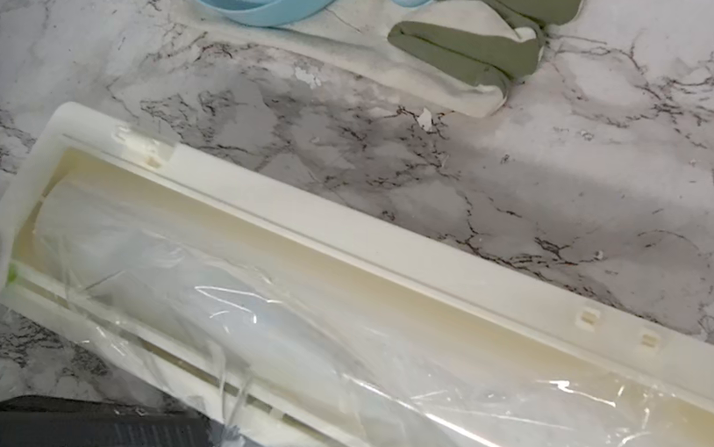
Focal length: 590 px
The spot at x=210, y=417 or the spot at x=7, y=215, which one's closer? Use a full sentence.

For the spot at x=7, y=215 versus the spot at x=210, y=417, closer to the camera is the spot at x=210, y=417.

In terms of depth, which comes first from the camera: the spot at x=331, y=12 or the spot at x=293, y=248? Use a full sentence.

Between the spot at x=331, y=12 and the spot at x=293, y=248, the lens is nearest to the spot at x=293, y=248.

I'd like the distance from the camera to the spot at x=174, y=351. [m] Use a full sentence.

The photo places the spot at x=174, y=351 at a depth of 0.244 metres.

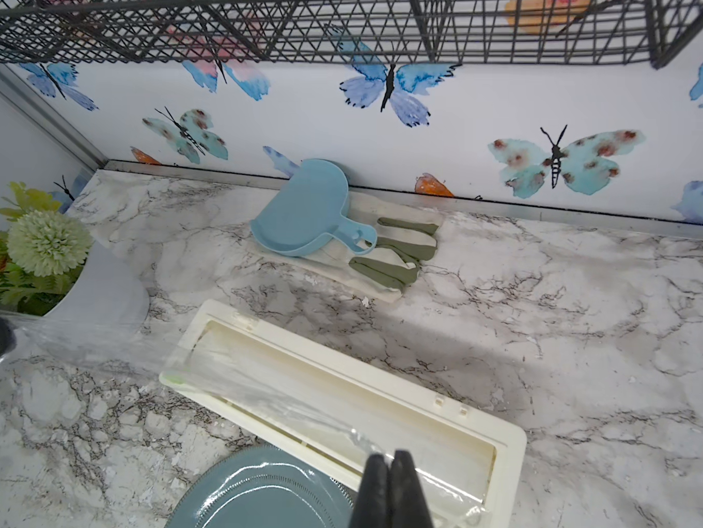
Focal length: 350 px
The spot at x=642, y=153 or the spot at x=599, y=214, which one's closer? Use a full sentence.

For the spot at x=599, y=214 versus the spot at x=642, y=153, closer to the camera is the spot at x=642, y=153.

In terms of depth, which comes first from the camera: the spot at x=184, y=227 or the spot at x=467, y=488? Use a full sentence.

Between the spot at x=184, y=227 and the spot at x=467, y=488, the lens is nearest to the spot at x=467, y=488.

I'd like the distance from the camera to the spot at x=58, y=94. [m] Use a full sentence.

The photo places the spot at x=58, y=94 at a depth of 0.620 metres.

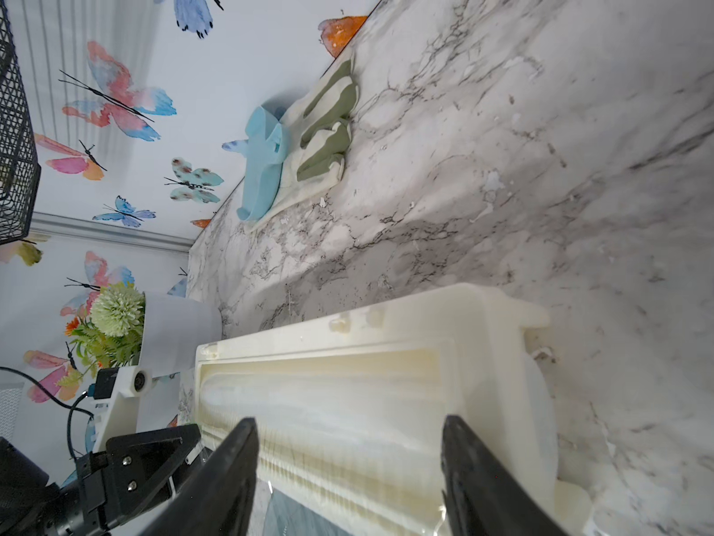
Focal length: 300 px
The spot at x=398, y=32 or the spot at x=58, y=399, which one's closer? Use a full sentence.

For the spot at x=58, y=399 versus the spot at x=398, y=32, closer to the camera is the spot at x=398, y=32.

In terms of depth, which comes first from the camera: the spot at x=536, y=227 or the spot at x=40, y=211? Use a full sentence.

Between the spot at x=536, y=227 and the spot at x=40, y=211, the lens is nearest to the spot at x=536, y=227.

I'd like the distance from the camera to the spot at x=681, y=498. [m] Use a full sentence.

The photo places the spot at x=681, y=498 at a depth of 0.117 metres.

